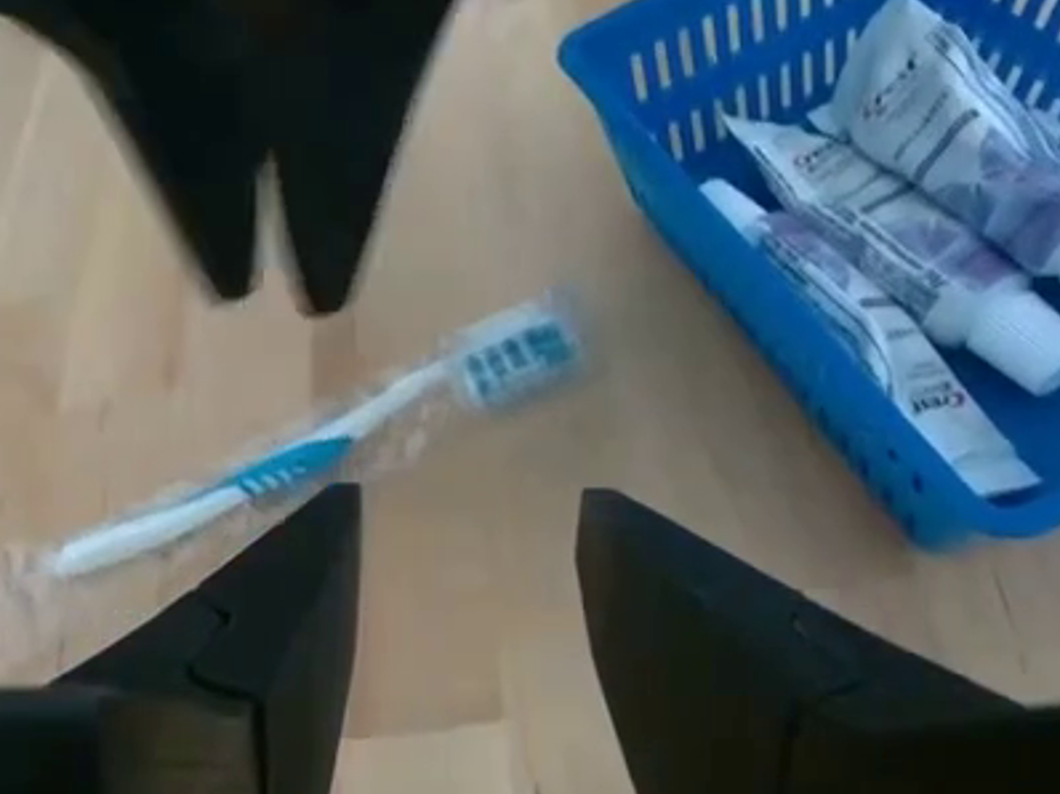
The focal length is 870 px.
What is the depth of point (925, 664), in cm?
6.4
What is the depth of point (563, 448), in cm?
22.2
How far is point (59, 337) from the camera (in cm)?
30.2
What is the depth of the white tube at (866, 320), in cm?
19.0
